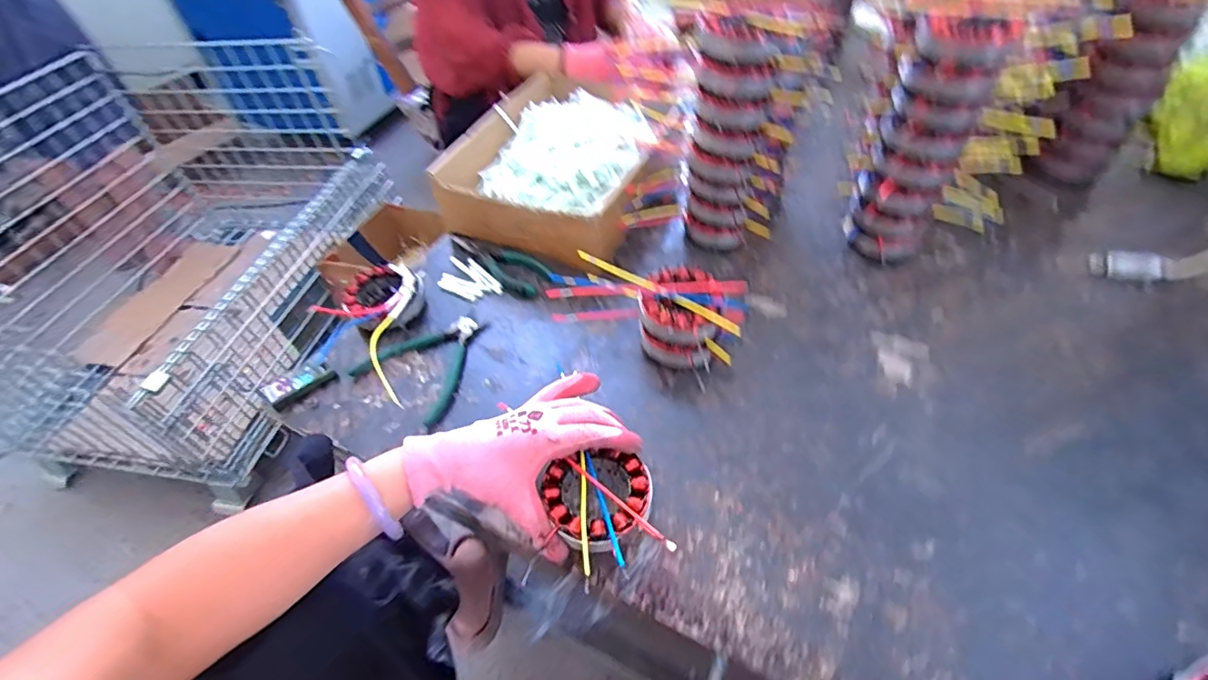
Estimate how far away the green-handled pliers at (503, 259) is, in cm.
66.4
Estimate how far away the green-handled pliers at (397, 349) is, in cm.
56.0
